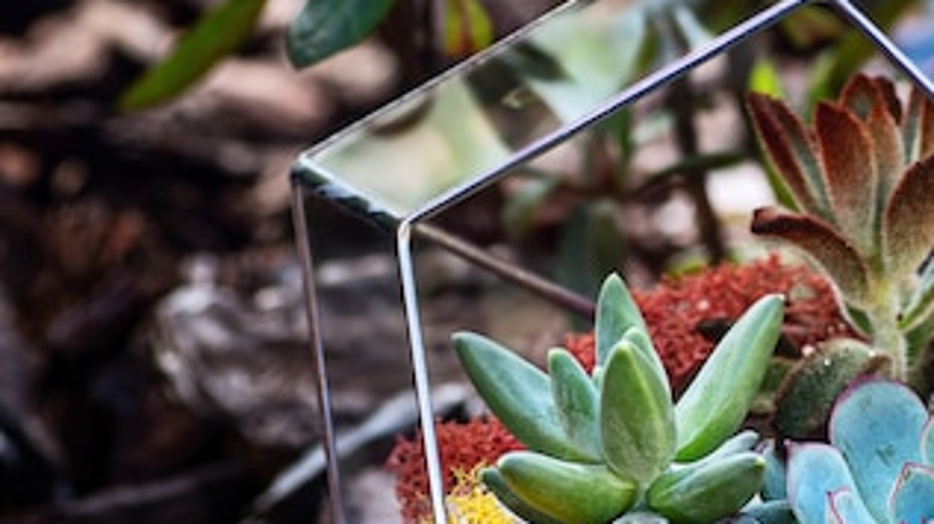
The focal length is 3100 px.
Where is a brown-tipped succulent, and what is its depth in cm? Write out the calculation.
Location: (876, 228)
Opposite edges: (873, 78), (879, 369)
Size in pixels = √((879 − 873)² + (369 − 78)²) = 291 px
Actual size ≈ 5.3 cm
Distance from the camera = focal length × actual size / size in pixels = 3100 × 5.3 / 291 = 56.5 cm
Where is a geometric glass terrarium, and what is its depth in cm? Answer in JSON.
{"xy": [888, 493], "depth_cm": 53.1}
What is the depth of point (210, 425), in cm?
74.3
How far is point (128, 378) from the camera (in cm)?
77.9
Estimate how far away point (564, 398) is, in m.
0.533
